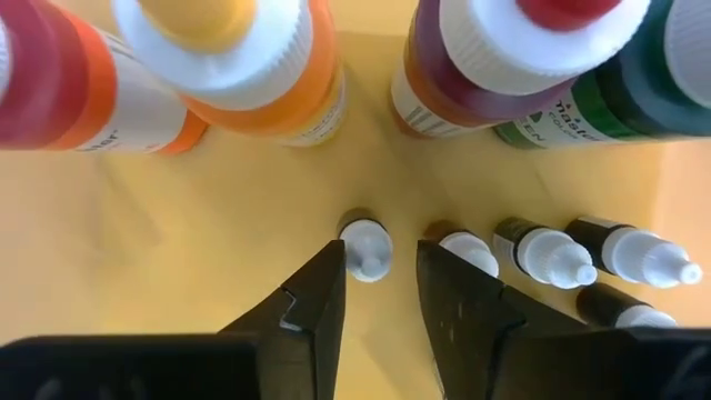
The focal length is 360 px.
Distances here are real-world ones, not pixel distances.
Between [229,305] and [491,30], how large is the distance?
14.5cm

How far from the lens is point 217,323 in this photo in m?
0.16

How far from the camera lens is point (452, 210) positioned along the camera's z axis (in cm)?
15.0

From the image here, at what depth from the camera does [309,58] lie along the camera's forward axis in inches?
2.48

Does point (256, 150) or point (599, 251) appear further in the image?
point (256, 150)

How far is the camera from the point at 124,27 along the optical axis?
0.05 m

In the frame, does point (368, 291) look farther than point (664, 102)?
Yes

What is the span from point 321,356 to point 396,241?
0.09m

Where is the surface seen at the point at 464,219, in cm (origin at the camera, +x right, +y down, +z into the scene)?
(4.6, 0.8, 15.0)

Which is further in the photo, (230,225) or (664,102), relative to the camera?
(230,225)

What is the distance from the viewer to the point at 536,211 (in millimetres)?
149

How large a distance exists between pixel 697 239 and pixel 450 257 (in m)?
0.13

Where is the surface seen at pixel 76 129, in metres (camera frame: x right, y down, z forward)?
(-0.063, -0.016, 0.082)

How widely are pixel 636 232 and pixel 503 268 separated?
0.159 ft

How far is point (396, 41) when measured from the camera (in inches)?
5.63

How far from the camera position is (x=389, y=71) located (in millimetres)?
144

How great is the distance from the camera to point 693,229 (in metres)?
0.15

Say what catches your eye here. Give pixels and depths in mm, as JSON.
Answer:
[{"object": "tiny white-capped dropper bottle", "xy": [364, 245], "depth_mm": 122}]
